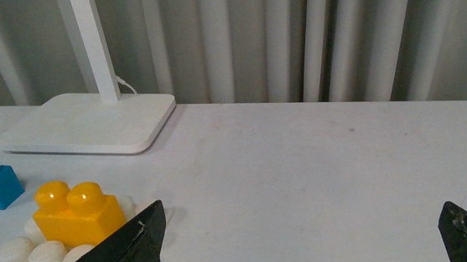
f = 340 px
- the yellow block at (79, 216) depth value: 26.2 cm
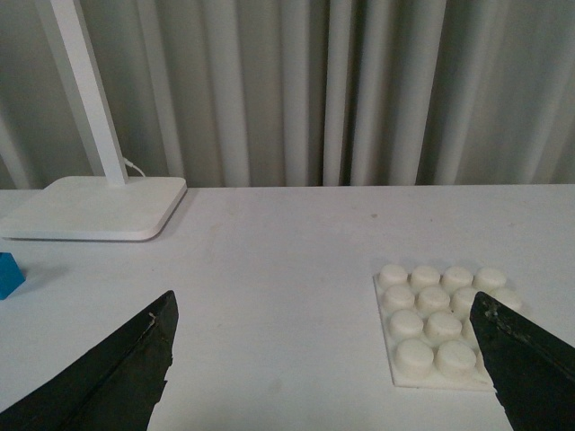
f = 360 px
- the blue brick at (11, 274) depth value: 36.1 cm
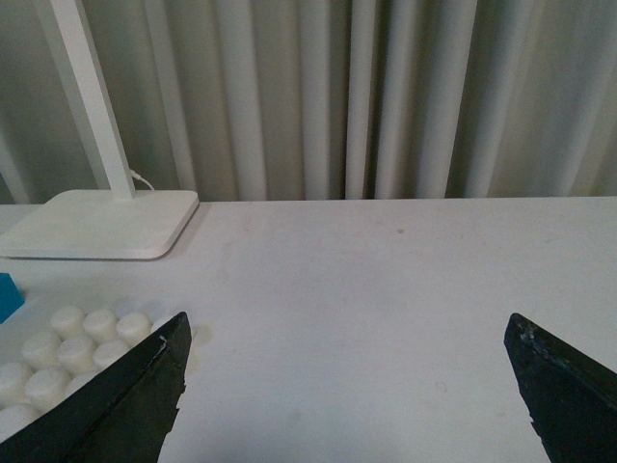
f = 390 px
- the blue brick at (12, 299) depth value: 36.4 cm
